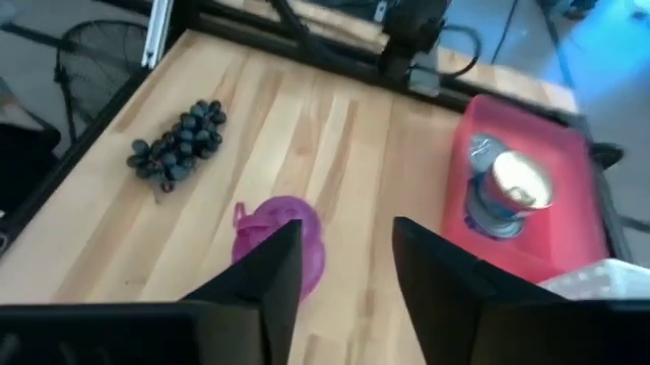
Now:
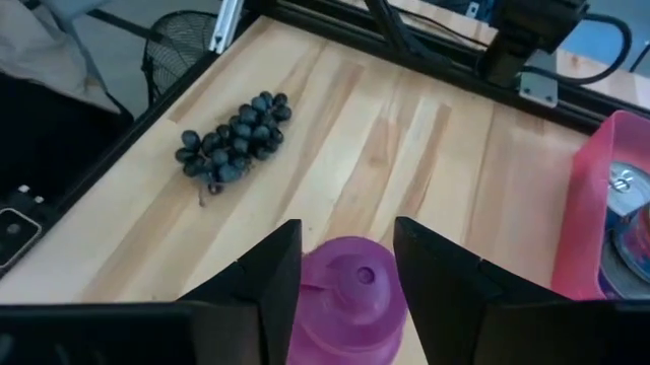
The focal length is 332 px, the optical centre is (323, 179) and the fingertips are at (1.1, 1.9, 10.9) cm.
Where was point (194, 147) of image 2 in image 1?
[145, 153]
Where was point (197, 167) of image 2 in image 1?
[149, 170]
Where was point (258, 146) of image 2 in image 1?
[201, 148]
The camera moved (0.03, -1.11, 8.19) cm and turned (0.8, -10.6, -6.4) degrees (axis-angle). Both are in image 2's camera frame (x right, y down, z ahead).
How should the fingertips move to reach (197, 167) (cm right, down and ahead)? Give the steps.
Same point in image 1: (149, 170)
Lens distortion: small
Without the rotation = (149, 170) rotated by (-0.8, 10.6, 6.4) degrees = (223, 160)
Disparity in x = 223 − 197 = 26 px
Pixels from centre = 223 − 323 = -100 px
Depth = (focal length × move right − pixels from centre × move ahead) / disparity = (332 × 0.03 − (-100) × 8.19) / 26 = (9.96 − (-819)) / 26 = 828.96 / 26 = 31.9 cm
Right of the camera = (x − centre x) × depth / focal length = (197 − 323) × 31.9 / 332 = -12.1 cm
Down from the camera = (y − centre y) × depth / focal length = (167 − 179) × 31.9 / 332 = -1.2 cm
From the fingertips = (right, down, depth) − fingertips = (-12.1, -1.2, 31.9) − (1.1, 1.9, 10.9) = (-13.2, -3.1, 21.0) cm
Would closing now pinch that exact spot? no
